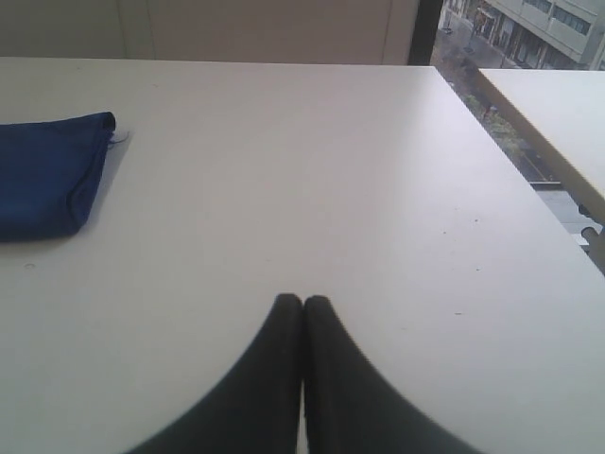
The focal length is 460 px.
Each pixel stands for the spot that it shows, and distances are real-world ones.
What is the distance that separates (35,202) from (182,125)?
0.20 metres

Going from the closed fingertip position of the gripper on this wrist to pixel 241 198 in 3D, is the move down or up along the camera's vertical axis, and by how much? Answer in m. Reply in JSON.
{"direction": "up", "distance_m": 0.039}

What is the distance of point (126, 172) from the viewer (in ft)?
1.48

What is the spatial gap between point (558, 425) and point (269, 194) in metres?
0.28

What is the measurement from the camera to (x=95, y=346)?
0.29 m

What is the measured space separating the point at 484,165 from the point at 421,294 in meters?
0.21

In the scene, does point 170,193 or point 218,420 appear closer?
point 218,420

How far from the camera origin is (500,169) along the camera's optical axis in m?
0.48

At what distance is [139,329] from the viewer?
0.30m

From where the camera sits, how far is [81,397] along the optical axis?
0.26m

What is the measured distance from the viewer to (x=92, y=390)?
0.27 metres

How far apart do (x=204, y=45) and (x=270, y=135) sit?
0.60 metres

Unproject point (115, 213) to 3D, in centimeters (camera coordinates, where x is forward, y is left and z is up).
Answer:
(39.9, 15.8, -0.6)

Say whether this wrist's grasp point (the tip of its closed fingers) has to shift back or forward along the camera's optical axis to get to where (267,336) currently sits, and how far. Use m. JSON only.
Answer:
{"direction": "back", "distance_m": 0.027}

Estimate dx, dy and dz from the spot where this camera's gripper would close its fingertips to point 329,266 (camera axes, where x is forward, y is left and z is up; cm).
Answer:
(23.7, -2.2, -1.4)

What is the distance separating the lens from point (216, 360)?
286mm

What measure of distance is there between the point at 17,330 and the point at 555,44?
2785 mm

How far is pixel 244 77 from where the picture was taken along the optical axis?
658 mm

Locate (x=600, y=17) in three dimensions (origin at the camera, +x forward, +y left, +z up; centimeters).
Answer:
(221.4, -141.3, 89.2)

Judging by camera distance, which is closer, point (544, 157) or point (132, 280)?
point (132, 280)

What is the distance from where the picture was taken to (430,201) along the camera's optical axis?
1.416 feet

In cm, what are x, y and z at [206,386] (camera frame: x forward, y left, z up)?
(27.3, 5.5, -10.5)

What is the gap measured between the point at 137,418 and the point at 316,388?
0.22 m

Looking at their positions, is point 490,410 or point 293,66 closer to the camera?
point 490,410

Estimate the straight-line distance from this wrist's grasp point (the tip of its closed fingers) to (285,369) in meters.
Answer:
0.04

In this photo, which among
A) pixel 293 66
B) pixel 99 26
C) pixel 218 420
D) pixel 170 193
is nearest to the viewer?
pixel 218 420

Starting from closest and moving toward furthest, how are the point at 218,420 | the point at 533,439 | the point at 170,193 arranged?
the point at 218,420
the point at 533,439
the point at 170,193
